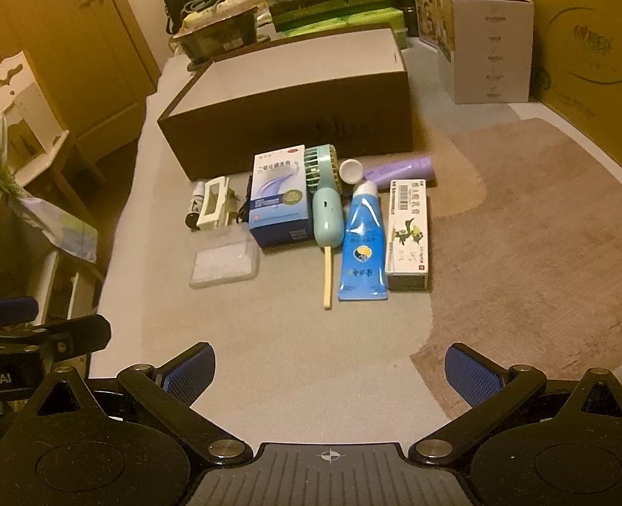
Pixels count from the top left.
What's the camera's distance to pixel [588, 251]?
around 28.7 centimetres
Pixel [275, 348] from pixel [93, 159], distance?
around 222.1 centimetres
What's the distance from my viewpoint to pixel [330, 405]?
around 27.3 centimetres
